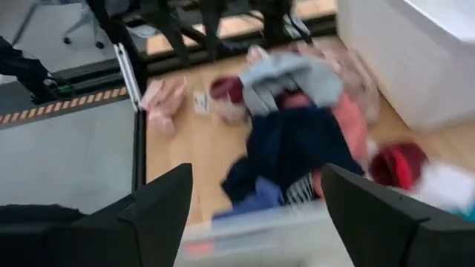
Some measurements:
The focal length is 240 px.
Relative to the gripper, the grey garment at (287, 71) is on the right.
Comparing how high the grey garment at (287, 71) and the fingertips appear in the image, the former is higher.
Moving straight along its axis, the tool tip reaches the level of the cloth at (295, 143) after 230 millimeters.
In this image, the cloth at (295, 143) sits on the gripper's right.
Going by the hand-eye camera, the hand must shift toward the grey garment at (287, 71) up.
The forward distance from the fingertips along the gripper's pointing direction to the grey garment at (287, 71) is 330 millimeters.
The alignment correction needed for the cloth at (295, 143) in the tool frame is 74 millimeters to the right and 81 millimeters down.
